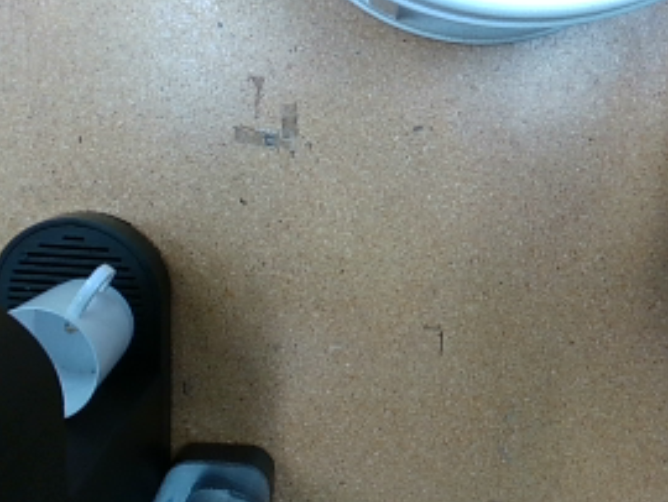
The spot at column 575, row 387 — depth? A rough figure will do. Approx. 56 centimeters
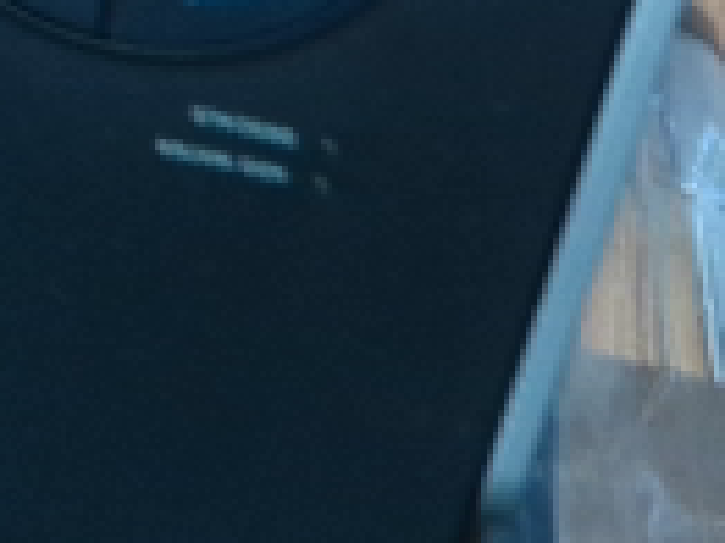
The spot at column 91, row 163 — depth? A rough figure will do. Approx. 19 centimeters
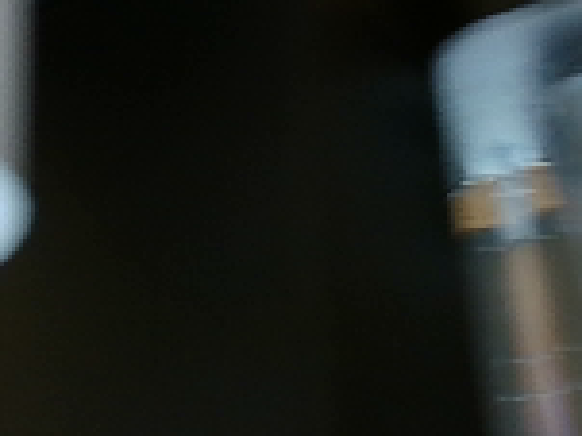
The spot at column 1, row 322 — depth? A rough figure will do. Approx. 23 centimeters
